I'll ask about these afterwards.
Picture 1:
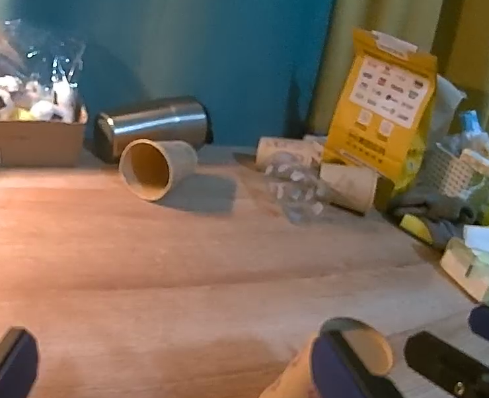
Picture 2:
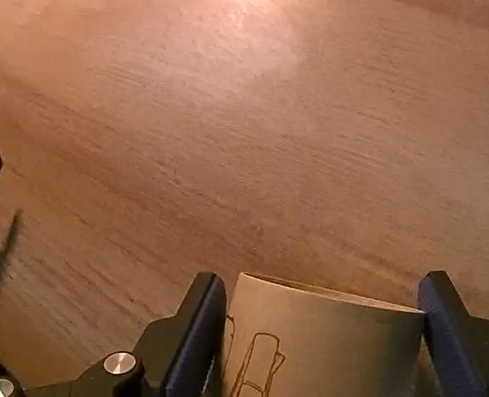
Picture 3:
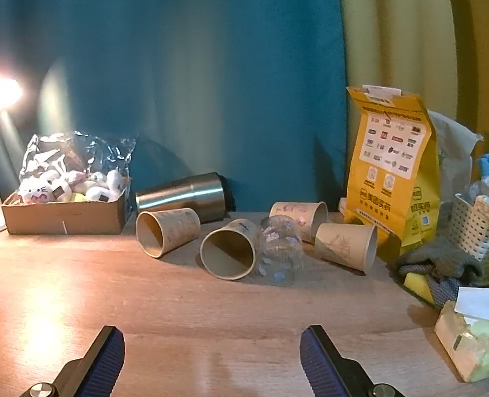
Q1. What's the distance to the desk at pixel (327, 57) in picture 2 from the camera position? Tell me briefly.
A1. Close to 6.3 inches.

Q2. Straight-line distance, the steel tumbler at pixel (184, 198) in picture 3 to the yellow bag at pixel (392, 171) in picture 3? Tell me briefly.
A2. Close to 13.2 inches.

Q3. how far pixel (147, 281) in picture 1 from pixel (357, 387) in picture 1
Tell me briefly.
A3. The distance is about 11.0 inches.

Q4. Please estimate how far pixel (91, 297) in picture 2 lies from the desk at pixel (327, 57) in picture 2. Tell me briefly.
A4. 5.7 inches

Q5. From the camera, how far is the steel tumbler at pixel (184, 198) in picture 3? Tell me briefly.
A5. Around 20.3 inches.

